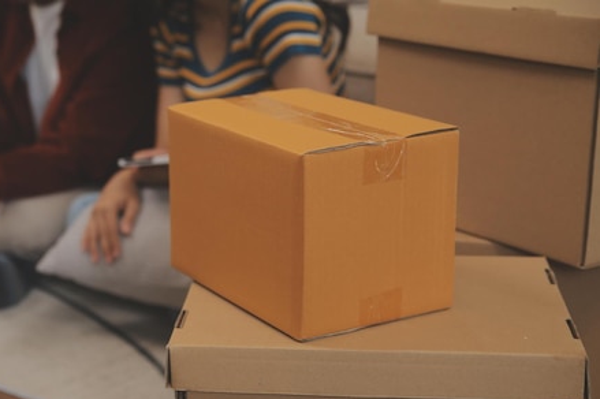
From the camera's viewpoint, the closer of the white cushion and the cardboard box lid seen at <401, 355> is the cardboard box lid.
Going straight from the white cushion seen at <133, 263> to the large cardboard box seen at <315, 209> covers 2.6 feet.
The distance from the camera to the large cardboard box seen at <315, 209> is 5.7 feet.
